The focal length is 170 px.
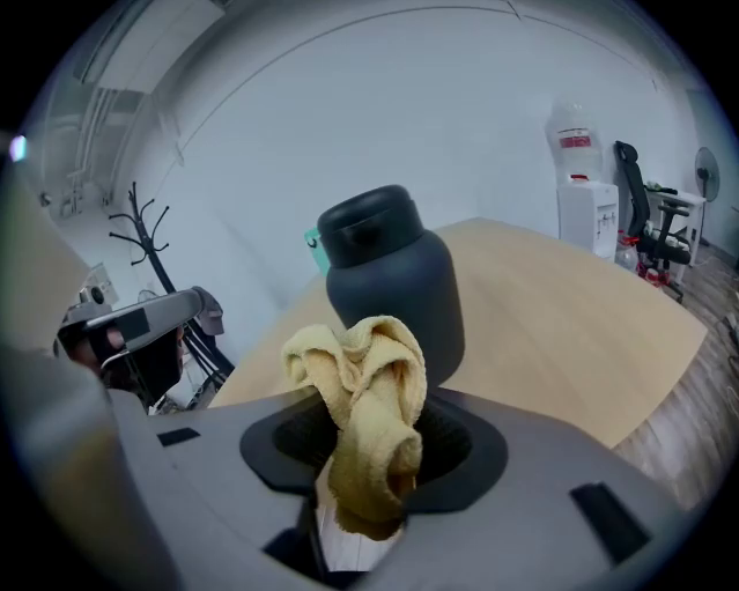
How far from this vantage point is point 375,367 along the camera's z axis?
0.276 ft

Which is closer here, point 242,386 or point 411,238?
point 411,238

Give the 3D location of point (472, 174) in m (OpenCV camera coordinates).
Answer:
(0.559, -0.665, 0.774)

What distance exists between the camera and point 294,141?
790 mm

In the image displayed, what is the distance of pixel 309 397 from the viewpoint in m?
0.08

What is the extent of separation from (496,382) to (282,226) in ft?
4.09

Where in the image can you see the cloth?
[362,404]

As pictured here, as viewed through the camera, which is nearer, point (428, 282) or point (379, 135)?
point (428, 282)

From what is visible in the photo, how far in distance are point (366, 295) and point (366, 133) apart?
105.7 centimetres

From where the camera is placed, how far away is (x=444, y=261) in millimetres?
140

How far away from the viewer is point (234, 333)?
1583 millimetres

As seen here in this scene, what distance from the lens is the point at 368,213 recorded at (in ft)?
0.40

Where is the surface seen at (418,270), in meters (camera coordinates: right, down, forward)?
(0.037, -0.020, 0.132)

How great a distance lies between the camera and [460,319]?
175mm

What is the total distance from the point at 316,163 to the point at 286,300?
966 millimetres

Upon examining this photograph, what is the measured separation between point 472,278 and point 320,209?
920 millimetres

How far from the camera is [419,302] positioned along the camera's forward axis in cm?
13.6

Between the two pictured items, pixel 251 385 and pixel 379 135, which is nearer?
pixel 251 385
